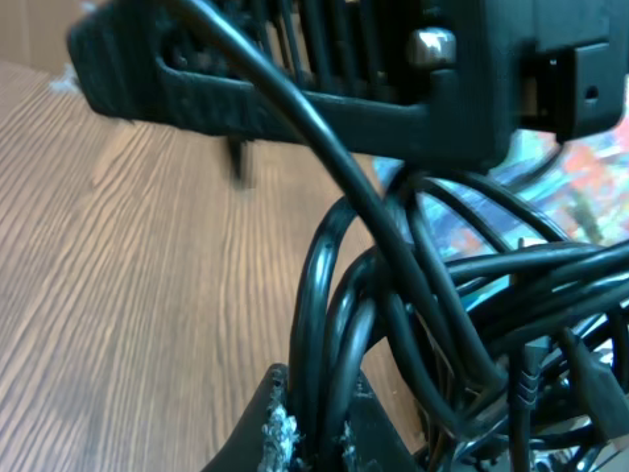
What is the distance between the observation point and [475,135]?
7.9 cm

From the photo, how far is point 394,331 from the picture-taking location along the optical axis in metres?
0.089

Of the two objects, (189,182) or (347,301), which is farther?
(189,182)

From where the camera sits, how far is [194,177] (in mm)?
596

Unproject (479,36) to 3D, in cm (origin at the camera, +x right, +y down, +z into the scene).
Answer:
(2.9, -3.5, 7.3)

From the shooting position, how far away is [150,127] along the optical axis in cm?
65.3

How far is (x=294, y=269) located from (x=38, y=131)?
0.381 m

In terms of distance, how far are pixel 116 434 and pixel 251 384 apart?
0.115 metres

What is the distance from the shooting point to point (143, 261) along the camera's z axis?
0.460 meters

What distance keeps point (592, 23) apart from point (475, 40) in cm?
2.4

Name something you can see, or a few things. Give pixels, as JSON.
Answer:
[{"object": "cables", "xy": [496, 302]}]

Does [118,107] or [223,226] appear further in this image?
[223,226]

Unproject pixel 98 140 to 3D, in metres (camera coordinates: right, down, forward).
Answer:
(-0.295, -0.130, 0.590)

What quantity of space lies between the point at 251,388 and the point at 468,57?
0.370 metres

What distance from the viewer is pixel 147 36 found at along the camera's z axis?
0.076 meters

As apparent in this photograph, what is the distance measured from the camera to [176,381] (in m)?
0.374

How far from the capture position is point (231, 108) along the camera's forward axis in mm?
80

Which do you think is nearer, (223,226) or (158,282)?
(158,282)
